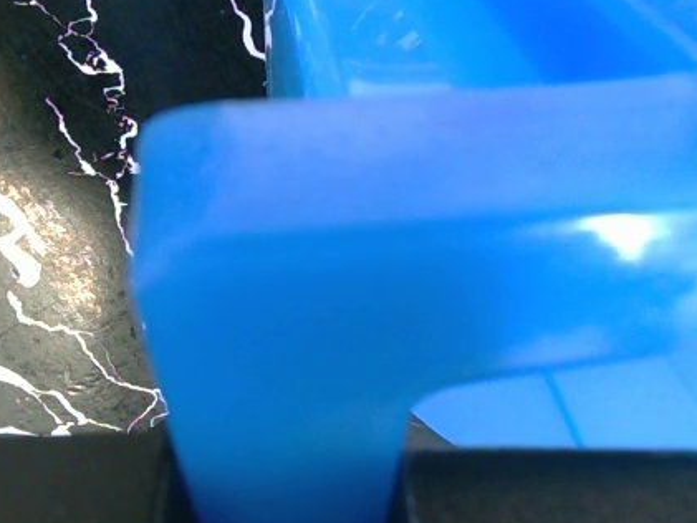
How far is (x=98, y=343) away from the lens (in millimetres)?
213

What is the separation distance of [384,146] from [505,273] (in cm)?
1.4

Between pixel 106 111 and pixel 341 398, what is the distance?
0.157 meters

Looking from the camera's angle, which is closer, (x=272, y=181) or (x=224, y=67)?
(x=272, y=181)

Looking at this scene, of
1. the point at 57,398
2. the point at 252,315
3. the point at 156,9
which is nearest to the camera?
the point at 252,315

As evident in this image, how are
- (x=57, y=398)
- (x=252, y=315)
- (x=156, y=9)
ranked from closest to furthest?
(x=252, y=315) < (x=156, y=9) < (x=57, y=398)

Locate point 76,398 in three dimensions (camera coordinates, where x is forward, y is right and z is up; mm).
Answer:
(218, -94, -47)

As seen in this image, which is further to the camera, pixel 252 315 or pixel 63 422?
pixel 63 422

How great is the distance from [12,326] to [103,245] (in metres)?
0.039

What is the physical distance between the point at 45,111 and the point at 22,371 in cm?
8.7

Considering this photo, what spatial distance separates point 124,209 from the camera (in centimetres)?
19.6

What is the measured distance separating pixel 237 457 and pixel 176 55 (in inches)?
6.13

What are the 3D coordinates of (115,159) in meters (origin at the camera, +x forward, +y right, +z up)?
(0.189, -0.070, 0.030)

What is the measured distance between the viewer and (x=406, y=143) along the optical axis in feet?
0.169

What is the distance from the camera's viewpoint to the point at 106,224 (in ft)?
0.644

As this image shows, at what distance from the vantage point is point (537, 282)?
5.0 cm

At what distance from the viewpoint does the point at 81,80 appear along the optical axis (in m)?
0.176

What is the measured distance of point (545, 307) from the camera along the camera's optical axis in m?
0.051

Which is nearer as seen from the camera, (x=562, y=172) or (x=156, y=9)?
(x=562, y=172)

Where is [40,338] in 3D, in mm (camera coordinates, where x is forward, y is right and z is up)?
(203, -100, -25)

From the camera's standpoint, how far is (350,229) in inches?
1.79

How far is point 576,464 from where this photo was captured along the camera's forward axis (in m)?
0.049
